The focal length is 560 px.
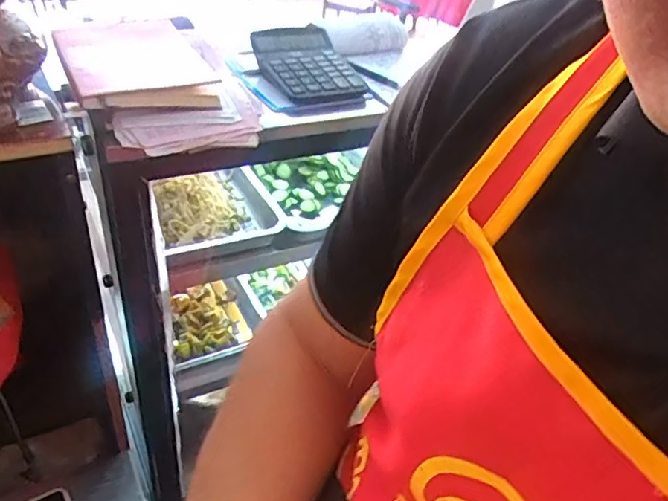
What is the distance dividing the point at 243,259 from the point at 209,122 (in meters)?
0.311

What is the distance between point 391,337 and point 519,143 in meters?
0.123

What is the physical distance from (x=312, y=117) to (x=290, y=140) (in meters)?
0.045

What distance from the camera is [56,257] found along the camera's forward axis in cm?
84.5

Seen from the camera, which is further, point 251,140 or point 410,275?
point 251,140

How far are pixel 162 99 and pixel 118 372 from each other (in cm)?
54.6

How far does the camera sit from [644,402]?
0.606 feet

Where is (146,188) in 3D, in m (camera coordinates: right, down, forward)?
(-0.214, -0.071, 0.638)

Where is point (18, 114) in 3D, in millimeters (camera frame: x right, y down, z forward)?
(-309, -134, 546)

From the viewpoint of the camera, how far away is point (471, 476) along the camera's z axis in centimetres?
24.3

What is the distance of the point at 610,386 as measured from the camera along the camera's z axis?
0.194 metres

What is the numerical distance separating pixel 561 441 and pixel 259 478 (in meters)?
0.230

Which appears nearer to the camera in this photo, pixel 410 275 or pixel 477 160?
pixel 477 160

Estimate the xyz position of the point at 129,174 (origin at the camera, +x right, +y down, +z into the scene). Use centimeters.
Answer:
(-22.1, -8.2, 60.1)

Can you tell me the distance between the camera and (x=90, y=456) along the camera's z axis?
3.091 feet

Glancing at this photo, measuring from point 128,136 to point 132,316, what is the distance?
0.397m

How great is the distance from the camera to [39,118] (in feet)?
1.868

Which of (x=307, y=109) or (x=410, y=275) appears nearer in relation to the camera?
(x=410, y=275)

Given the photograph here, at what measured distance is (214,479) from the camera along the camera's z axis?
0.374 meters

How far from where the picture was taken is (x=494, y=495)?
0.778ft

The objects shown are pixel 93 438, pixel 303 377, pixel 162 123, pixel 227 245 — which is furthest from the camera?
pixel 93 438

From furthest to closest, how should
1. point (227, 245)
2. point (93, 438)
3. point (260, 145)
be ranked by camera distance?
1. point (93, 438)
2. point (227, 245)
3. point (260, 145)

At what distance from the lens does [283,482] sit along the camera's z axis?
0.377 m
